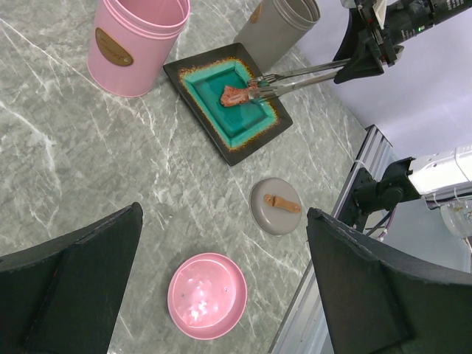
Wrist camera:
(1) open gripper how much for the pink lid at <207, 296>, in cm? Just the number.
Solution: 11.0
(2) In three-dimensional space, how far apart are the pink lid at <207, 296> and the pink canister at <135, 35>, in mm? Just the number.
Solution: 357
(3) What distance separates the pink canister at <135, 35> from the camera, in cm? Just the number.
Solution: 34.2
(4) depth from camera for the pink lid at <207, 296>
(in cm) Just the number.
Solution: 41.2
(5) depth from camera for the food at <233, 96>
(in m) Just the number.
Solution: 0.545
